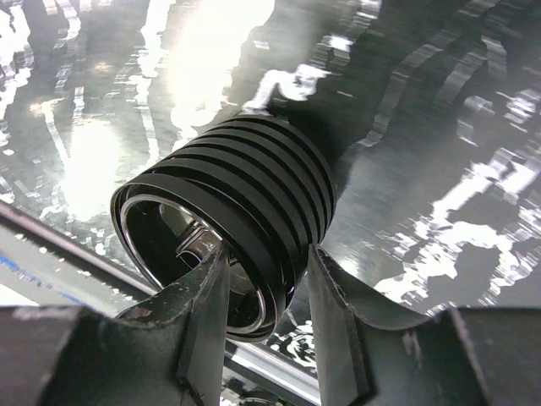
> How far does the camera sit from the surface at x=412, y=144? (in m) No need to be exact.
Around 0.17 meters
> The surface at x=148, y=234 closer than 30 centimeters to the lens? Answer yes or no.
Yes
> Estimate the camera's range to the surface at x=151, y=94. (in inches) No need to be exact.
Around 8 inches
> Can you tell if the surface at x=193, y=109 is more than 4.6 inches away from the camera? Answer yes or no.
Yes
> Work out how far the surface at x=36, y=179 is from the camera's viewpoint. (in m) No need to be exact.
Around 0.28 meters
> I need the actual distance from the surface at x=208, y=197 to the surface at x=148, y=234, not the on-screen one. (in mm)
Around 58 millimeters
